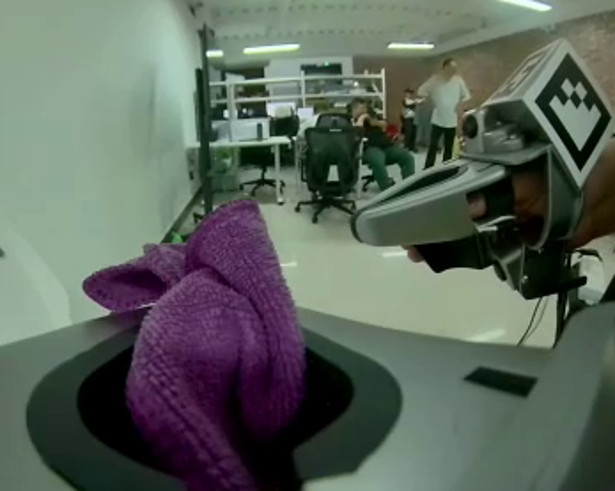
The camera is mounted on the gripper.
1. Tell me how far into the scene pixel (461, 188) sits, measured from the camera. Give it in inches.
Close to 7.0 in.
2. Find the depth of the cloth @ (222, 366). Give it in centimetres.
6.9 cm from the camera.
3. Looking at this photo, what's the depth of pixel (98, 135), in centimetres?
Maybe 88.5 cm.
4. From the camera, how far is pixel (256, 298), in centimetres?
7.9 cm, roughly.
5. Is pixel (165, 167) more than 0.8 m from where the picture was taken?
yep
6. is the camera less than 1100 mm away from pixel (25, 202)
yep
